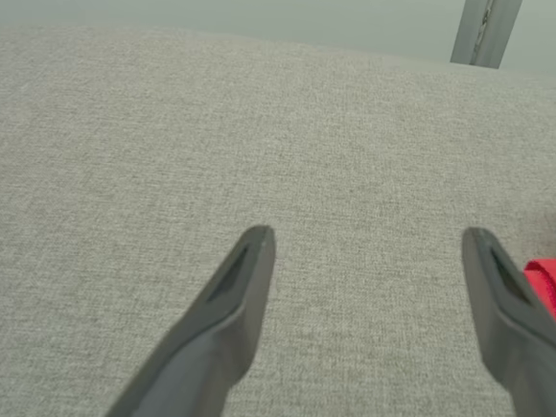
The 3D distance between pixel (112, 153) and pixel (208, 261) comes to 9.3 centimeters.
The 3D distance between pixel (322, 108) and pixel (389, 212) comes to 10.2 centimeters.
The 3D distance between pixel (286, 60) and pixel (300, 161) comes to 13.6 centimeters.
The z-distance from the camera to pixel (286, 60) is 35.8 centimeters.
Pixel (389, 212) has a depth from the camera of 22.4 centimeters.
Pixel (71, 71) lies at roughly 33.2 centimeters from the camera.
